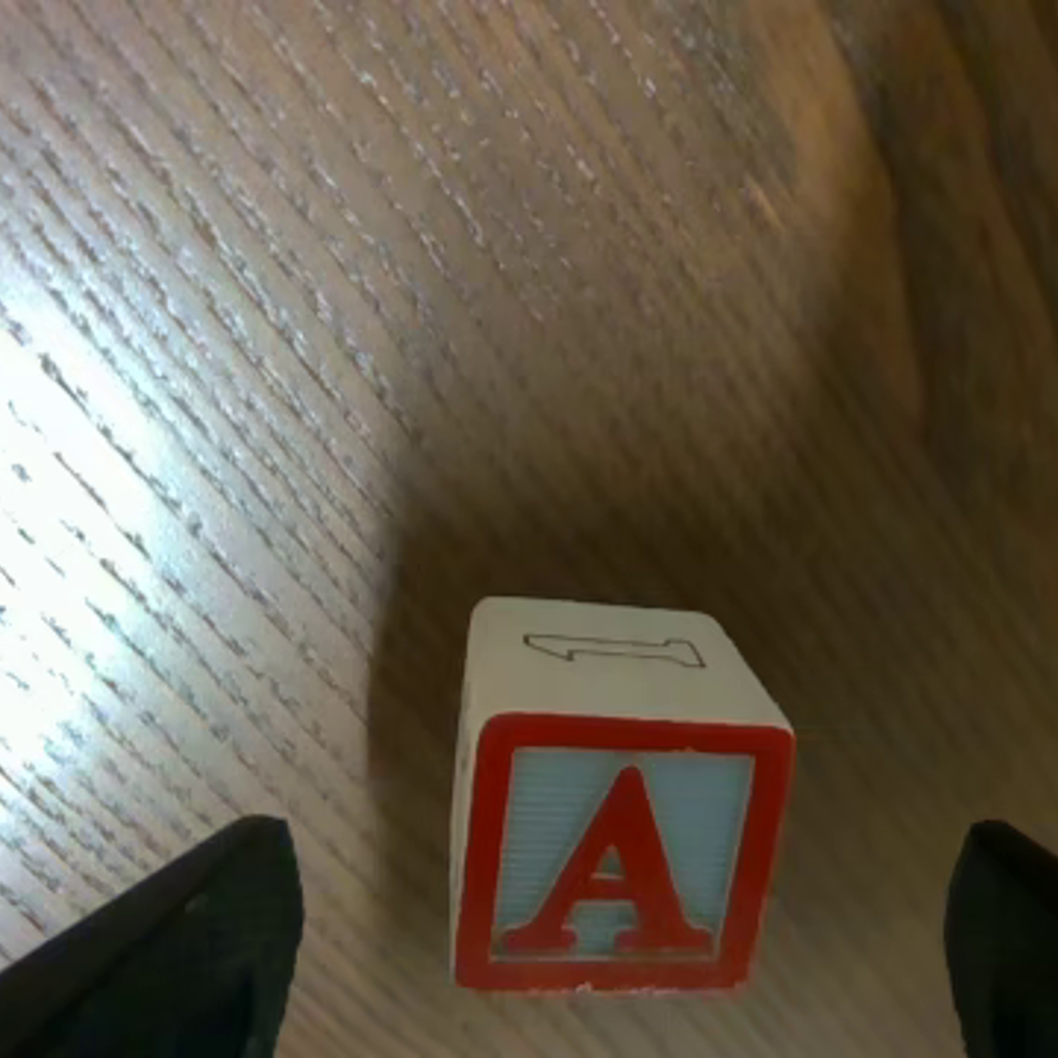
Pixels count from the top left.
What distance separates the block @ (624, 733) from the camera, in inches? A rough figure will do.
3
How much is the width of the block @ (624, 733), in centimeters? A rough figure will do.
3
